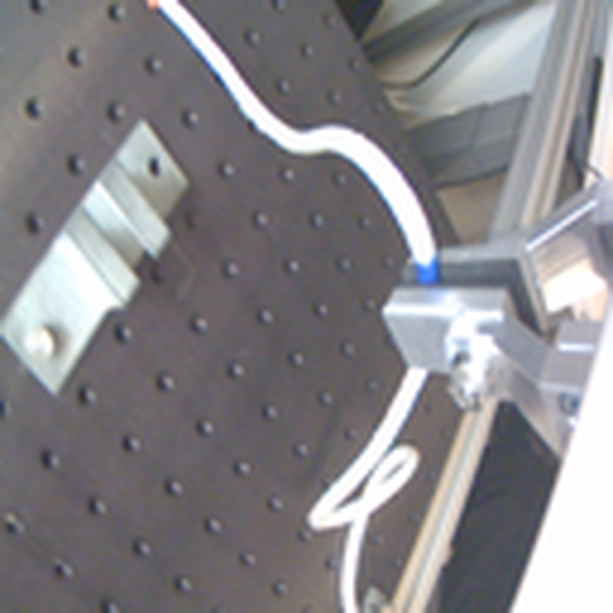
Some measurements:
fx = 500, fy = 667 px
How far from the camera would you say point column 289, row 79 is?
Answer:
Approximately 254mm.
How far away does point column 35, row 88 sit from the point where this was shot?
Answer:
Approximately 178mm.
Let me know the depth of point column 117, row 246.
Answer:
Approximately 197mm.
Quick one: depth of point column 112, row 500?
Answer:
Approximately 197mm.
